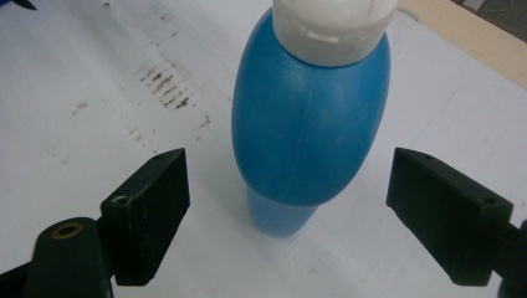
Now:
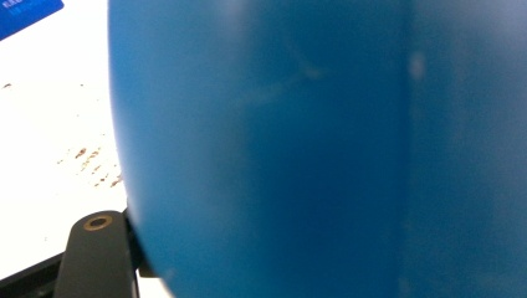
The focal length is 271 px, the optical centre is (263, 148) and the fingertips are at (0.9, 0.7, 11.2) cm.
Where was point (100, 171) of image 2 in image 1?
[169, 95]
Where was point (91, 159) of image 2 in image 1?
[164, 83]
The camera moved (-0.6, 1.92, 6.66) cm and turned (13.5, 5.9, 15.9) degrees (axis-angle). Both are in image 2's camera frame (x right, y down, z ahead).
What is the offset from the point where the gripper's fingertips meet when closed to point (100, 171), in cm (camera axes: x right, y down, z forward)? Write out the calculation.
In image 1: (169, 95)
Lens distortion: small
Corrected for the turn = (169, 95) rotated by (-13.5, -5.9, -15.9) degrees = (135, 191)
Shift in x = 135 − 100 = 35 px
Pixels from centre = 135 − 263 = -128 px
Depth = (focal length × move right − pixels from centre × move ahead) / shift = (271 × (-0.6) − (-128) × 6.66) / 35 = (-162.6 − (-852.48)) / 35 = 689.88 / 35 = 19.7 cm
Right of the camera = (x − centre x) × depth / focal length = (100 − 263) × 19.7 / 271 = -11.8 cm
Down from the camera = (y − centre y) × depth / focal length = (171 − 148) × 19.7 / 271 = 1.7 cm
From the fingertips = (right, down, depth) − fingertips = (-11.8, 1.7, 19.7) − (0.9, 0.7, 11.2) = (-12.7, 1.0, 8.5) cm
Is that point where the fingertips would close? no
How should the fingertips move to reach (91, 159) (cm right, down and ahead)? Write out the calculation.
In image 1: (164, 83)
Lens distortion: small
Corrected for the turn = (164, 83) rotated by (-13.5, -5.9, -15.9) degrees = (127, 180)
Shift in x = 127 − 91 = 36 px
Pixels from centre = 127 − 263 = -136 px
Depth = (focal length × move right − pixels from centre × move ahead) / shift = (271 × (-0.6) − (-136) × 6.66) / 36 = (-162.6 − (-905.76)) / 36 = 743.16 / 36 = 20.6 cm
Right of the camera = (x − centre x) × depth / focal length = (91 − 263) × 20.6 / 271 = -13.1 cm
Down from the camera = (y − centre y) × depth / focal length = (159 − 148) × 20.6 / 271 = 0.8 cm
From the fingertips = (right, down, depth) − fingertips = (-13.1, 0.8, 20.6) − (0.9, 0.7, 11.2) = (-14.0, 0.1, 9.4) cm
Is that point where the fingertips would close? no
